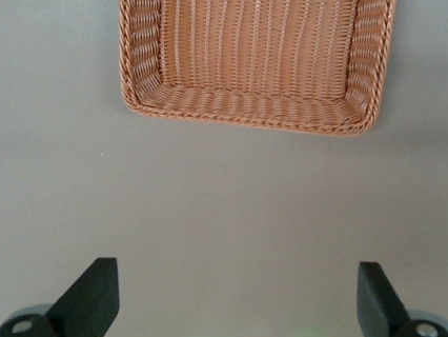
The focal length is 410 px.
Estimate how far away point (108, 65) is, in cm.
59.6
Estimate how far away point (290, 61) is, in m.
0.59
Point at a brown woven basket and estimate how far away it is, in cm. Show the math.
Pixel: (259, 27)
Edges: (120, 14), (390, 40)
Size in pixels = sqrt((390 - 120)^2 + (40 - 14)^2) = 271 px
True size ≈ 34.7 cm
Depth = focal length * true size / size in pixels = 410 * 34.7 / 271 = 52.5 cm
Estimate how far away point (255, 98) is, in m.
0.59
